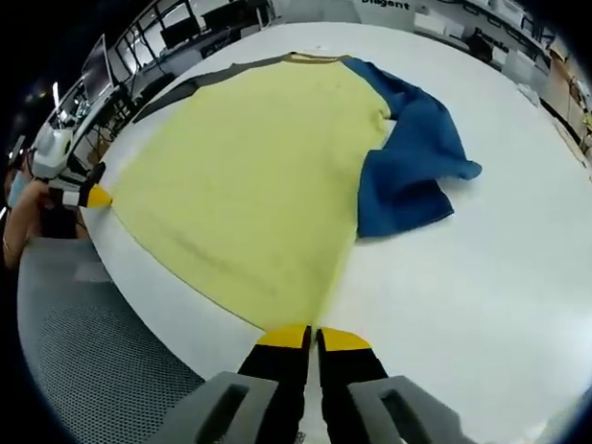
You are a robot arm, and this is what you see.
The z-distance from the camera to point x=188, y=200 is 7 in.
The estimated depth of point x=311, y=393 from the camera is 4 in.
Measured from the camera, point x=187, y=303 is 5 in away.
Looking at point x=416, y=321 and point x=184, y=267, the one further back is point x=184, y=267.
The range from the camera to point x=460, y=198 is 5 in.
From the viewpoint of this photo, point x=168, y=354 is 5 in away.
